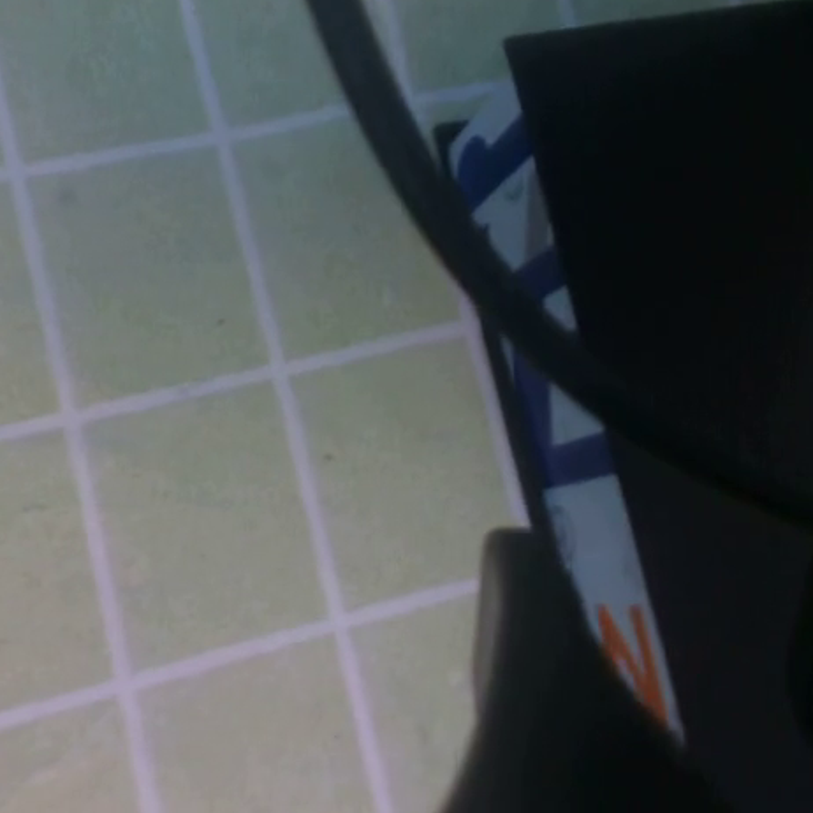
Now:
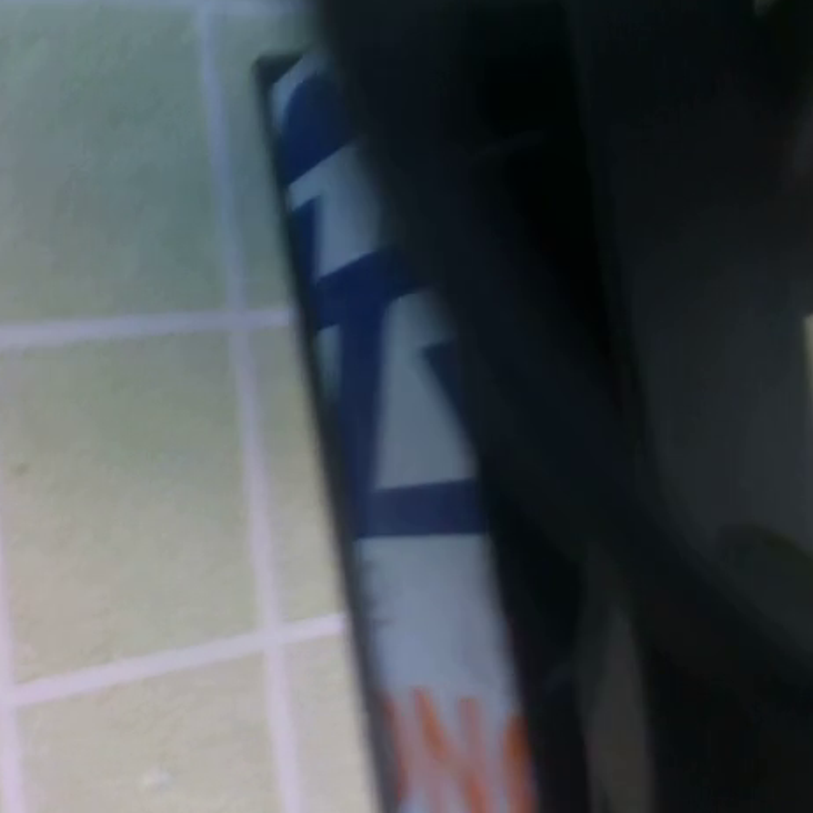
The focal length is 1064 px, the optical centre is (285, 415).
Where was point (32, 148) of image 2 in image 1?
[305, 225]
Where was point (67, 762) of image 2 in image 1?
[391, 666]
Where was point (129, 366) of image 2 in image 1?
[394, 373]
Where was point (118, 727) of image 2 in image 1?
[424, 639]
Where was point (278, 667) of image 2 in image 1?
hidden
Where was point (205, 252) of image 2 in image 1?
[439, 278]
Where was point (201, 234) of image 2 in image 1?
[435, 265]
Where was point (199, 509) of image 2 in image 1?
[462, 473]
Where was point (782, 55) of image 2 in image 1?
out of view
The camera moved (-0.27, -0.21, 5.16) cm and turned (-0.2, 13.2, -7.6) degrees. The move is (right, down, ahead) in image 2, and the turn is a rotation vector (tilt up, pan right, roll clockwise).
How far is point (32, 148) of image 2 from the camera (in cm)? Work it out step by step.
Match in image 1: (305, 225)
Lens distortion: small
With the camera's turn undone = (305, 225) rotated by (0.2, -13.2, 7.6) degrees = (83, 205)
Disparity in y = 205 - 148 = 57 px
Pixels from centre = 205 - 415 = -210 px
Depth = (focal length * move down - pixels from centre * move ahead) / disparity = (1064 * (-0.21) - (-210) * 5.16) / 57 = (-223.44 - (-1083.6)) / 57 = 860.16 / 57 = 15.1 cm
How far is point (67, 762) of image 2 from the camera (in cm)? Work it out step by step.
Match in image 1: (391, 666)
Lens distortion: small
With the camera's turn undone = (391, 666) rotated by (0.2, -13.2, 7.6) degrees = (111, 659)
Disparity in y = 659 - 762 = -103 px
Pixels from centre = 659 - 415 = 244 px
Depth = (focal length * move down - pixels from centre * move ahead) / disparity = (1064 * (-0.21) - 244 * 5.16) / (-103) = (-223.44 - 1259.04) / (-103) = -1482.48 / (-103) = 14.4 cm
